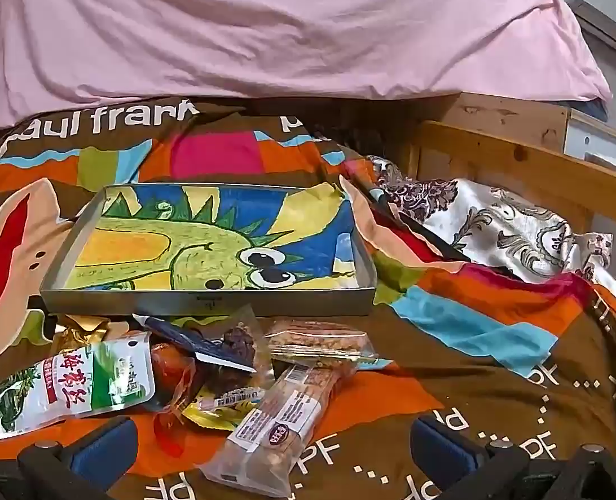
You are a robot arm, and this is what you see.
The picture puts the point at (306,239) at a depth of 0.551m.
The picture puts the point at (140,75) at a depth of 0.722m.
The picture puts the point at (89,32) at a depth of 0.719m.
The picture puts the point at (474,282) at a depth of 0.381m.
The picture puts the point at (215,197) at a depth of 0.592m.
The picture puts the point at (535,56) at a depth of 0.675m.
